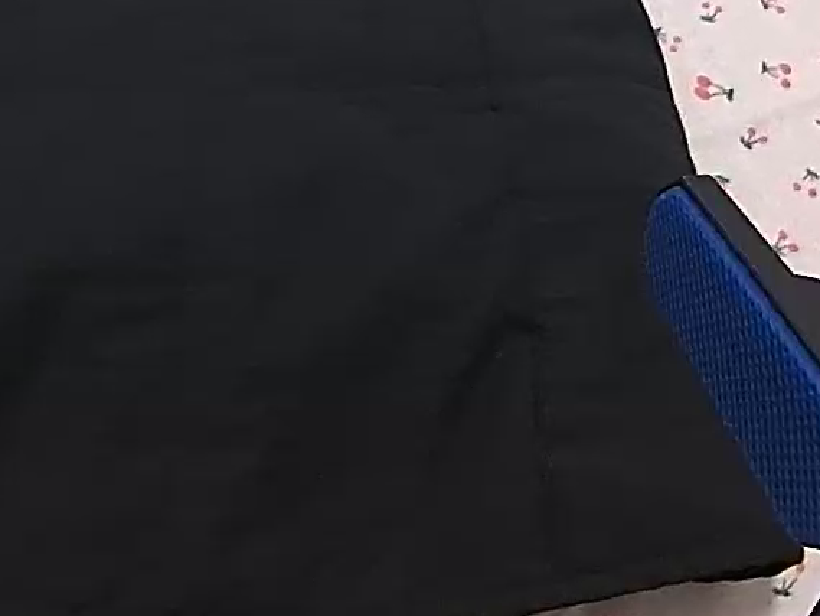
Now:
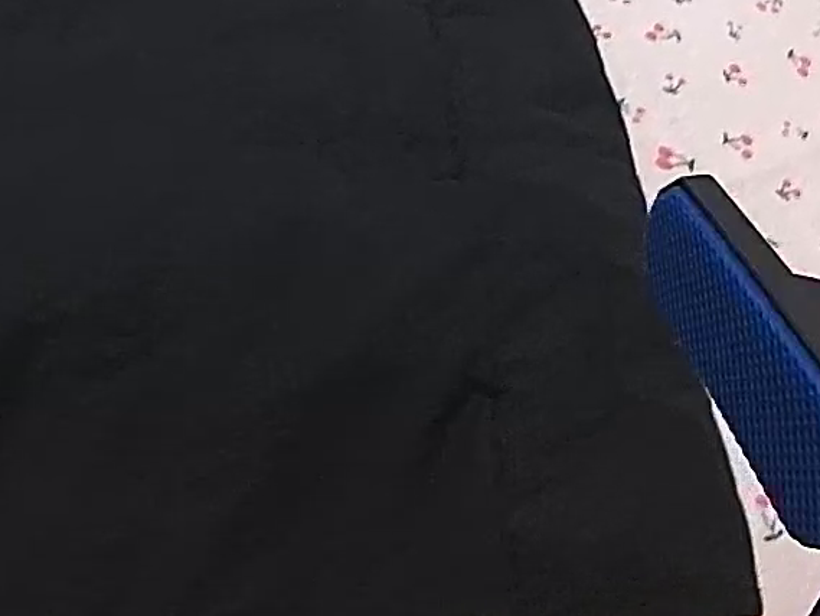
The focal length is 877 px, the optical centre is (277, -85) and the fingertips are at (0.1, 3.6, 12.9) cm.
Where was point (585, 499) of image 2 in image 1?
[624, 440]
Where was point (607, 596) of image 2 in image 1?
[647, 541]
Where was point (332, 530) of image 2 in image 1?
[366, 475]
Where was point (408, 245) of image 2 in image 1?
[442, 180]
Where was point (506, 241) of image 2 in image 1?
[542, 173]
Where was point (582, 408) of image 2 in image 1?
[620, 346]
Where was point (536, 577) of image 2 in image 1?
[574, 522]
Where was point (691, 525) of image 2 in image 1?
[729, 470]
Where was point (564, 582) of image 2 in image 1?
[602, 526]
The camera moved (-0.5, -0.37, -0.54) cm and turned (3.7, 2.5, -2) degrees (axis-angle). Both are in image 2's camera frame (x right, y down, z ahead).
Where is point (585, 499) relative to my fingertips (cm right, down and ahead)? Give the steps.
In image 1: (624, 440)
Lens distortion: too large to triangulate
Depth ≈ 20.4 cm
Right of the camera ≈ 9.1 cm
Down from the camera ≈ 17.2 cm
Offset = (right, down, depth) - fingertips = (9.1, 17.2, 20.4) - (0.1, 3.6, 12.9) = (9.0, 13.6, 7.5) cm
Between the fingers? no
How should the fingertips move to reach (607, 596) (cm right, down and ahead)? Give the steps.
In image 1: (647, 541)
Lens distortion: too large to triangulate
Depth ≈ 17.8 cm
Right of the camera ≈ 9.3 cm
Down from the camera ≈ 19.2 cm
Offset = (right, down, depth) - fingertips = (9.3, 19.2, 17.8) - (0.1, 3.6, 12.9) = (9.2, 15.6, 4.9) cm
Between the fingers? no
